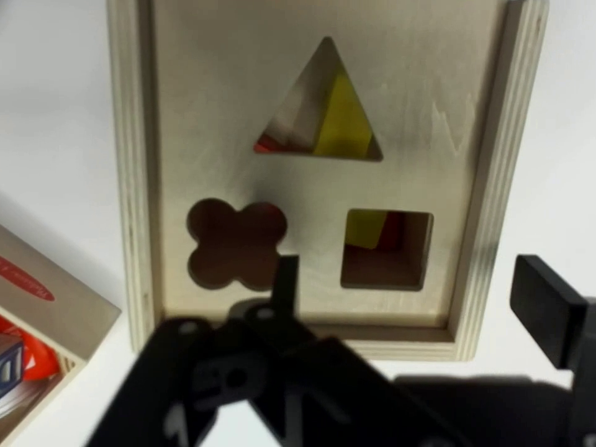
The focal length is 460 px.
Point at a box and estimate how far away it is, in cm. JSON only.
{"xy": [216, 59], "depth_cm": 15.5}
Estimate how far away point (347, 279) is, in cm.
19.2
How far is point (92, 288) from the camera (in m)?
0.325
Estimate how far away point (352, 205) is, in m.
0.177
